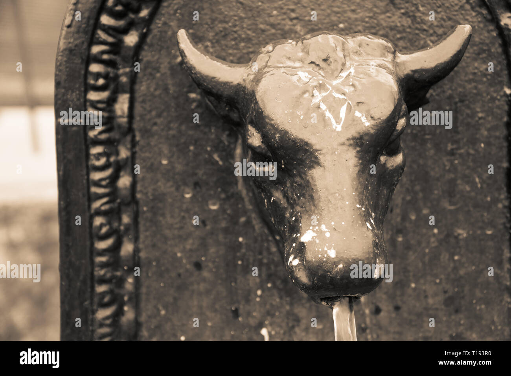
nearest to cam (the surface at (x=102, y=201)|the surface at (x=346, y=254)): the surface at (x=346, y=254)
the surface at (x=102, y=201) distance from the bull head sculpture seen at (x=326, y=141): 217 mm
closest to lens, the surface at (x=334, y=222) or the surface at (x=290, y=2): the surface at (x=334, y=222)
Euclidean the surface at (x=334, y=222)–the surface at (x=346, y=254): 25 mm
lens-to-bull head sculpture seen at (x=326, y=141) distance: 539 mm
